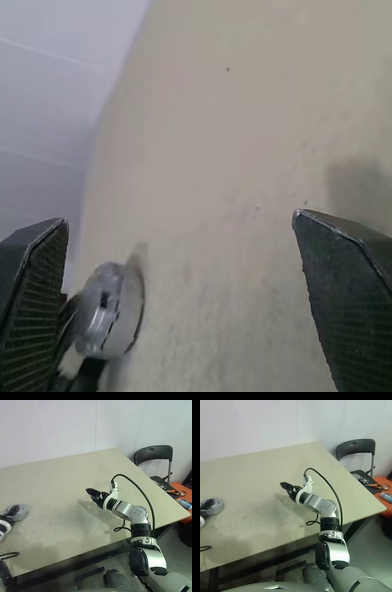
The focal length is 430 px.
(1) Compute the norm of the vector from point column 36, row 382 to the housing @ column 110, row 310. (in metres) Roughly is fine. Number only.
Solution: 0.30
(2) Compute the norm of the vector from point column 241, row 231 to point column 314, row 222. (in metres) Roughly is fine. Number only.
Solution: 0.15
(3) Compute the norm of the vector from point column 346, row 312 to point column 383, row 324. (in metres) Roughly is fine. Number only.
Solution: 0.01
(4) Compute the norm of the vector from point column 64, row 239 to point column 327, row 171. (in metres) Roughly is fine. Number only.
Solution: 0.12
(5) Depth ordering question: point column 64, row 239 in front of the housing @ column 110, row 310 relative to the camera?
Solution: Yes.
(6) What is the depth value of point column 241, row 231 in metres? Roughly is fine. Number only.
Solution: 0.24
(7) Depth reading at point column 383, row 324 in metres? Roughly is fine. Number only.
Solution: 0.07
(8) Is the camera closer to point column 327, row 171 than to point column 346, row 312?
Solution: No.
